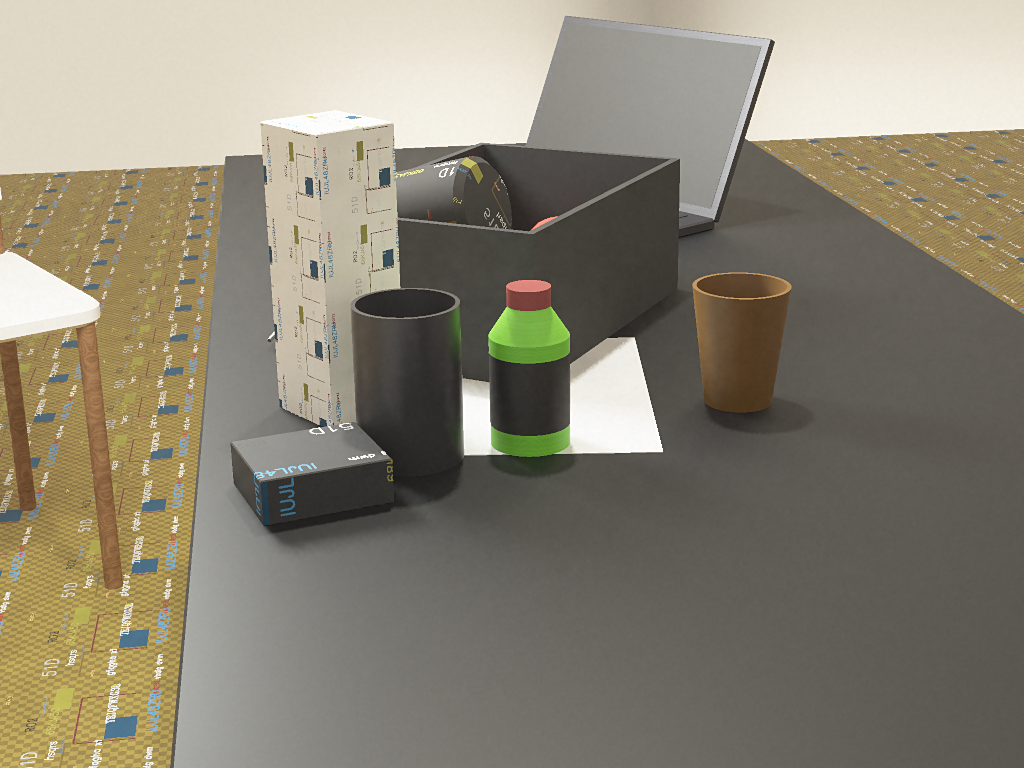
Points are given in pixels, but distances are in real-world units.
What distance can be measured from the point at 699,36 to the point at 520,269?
0.646m

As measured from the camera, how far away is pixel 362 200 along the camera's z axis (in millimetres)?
1085

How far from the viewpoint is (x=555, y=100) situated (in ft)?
6.089

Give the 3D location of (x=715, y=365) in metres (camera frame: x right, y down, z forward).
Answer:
(0.146, -0.013, 1.137)

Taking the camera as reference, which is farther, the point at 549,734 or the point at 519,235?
the point at 519,235

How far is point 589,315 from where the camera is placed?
1.273 meters

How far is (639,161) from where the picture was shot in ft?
4.661

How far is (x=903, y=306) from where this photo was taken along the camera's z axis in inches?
54.61

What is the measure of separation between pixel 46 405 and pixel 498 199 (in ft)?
7.257

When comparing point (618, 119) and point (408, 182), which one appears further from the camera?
point (618, 119)

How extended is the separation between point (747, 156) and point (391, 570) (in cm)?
123.3

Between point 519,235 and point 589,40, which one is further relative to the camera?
point 589,40

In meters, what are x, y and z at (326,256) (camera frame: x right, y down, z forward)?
(-0.126, -0.087, 1.077)

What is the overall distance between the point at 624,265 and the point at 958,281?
34.4 centimetres

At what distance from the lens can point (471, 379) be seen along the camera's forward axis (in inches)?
48.03

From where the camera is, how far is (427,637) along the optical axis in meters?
0.834

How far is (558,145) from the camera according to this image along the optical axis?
183.9cm

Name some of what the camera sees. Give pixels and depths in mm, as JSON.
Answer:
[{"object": "bottle", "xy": [529, 374], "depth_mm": 1050}, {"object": "box", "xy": [326, 249], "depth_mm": 1076}]
